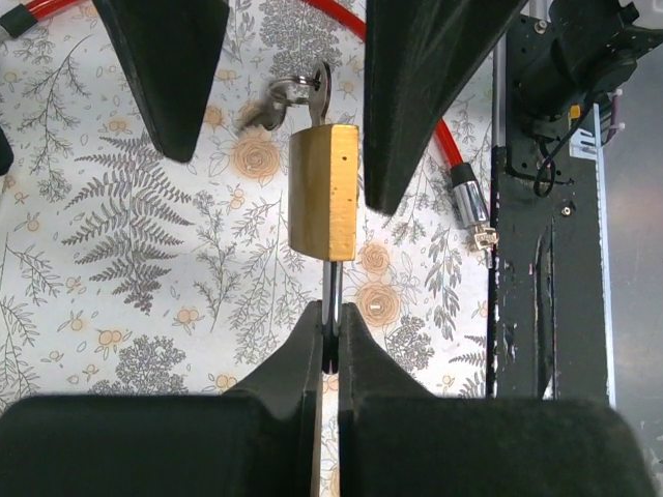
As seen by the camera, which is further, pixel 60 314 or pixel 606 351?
pixel 606 351

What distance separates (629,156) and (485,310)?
0.26 metres

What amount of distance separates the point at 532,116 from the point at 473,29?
407 millimetres

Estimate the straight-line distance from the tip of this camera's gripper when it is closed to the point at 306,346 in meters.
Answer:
0.05

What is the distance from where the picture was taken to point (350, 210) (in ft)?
0.34

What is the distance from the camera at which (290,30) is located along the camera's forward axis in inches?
17.64

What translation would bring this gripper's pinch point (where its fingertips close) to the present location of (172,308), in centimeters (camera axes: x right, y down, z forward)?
(-12.9, 2.8, 21.3)

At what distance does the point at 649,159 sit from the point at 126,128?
0.55 metres

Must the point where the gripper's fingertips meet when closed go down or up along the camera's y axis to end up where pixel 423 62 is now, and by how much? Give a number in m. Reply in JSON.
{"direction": "up", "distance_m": 0.060}

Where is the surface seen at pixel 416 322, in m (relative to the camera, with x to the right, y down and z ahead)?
(0.077, 0.067, 0.400)

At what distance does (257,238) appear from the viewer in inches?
15.35

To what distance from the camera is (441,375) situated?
0.39 metres

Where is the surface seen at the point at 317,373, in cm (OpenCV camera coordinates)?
(-0.3, 2.5, 8.8)

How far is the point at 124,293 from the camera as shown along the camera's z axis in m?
0.36

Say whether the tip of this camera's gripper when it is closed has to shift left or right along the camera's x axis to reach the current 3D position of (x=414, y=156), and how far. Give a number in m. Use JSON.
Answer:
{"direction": "right", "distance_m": 0.020}

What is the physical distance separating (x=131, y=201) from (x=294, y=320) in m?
0.17

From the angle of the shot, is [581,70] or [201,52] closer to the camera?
[201,52]

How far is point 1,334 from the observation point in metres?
0.33

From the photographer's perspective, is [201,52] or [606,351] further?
[606,351]

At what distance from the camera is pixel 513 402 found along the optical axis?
34 mm

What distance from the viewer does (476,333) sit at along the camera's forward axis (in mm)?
408

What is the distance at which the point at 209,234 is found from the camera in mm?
383

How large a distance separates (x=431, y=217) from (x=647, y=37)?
223 mm

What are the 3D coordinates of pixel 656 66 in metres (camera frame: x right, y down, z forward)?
(0.400, -0.224, 0.537)

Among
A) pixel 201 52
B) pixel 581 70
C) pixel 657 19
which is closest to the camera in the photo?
pixel 201 52

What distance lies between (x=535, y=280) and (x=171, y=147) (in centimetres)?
39.0

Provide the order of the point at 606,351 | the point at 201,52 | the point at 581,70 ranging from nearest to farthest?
the point at 201,52, the point at 581,70, the point at 606,351
